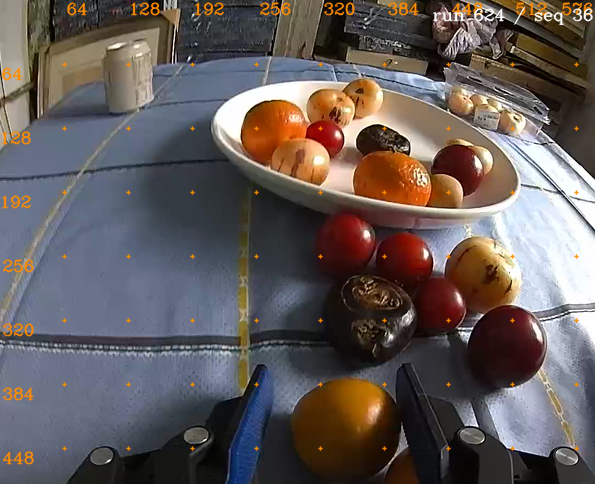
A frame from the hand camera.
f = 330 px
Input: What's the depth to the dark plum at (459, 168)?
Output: Around 8.5 in.
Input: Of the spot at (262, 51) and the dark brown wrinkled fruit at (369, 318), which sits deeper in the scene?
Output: That would be the spot at (262, 51).
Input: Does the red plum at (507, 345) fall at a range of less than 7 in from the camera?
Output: yes
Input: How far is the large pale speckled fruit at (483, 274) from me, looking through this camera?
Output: About 5.6 in.
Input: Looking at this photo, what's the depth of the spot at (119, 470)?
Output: 2.3 in, roughly.
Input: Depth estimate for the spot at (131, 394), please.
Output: About 4.7 in from the camera.
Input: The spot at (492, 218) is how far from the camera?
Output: Roughly 9.3 in.
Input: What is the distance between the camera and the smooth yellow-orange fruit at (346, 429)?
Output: Estimated at 3.4 in.
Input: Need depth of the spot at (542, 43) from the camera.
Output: The camera is 39.2 in from the spot at (542, 43).
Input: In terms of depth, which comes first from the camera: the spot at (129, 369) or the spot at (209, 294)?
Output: Should be the spot at (129, 369).
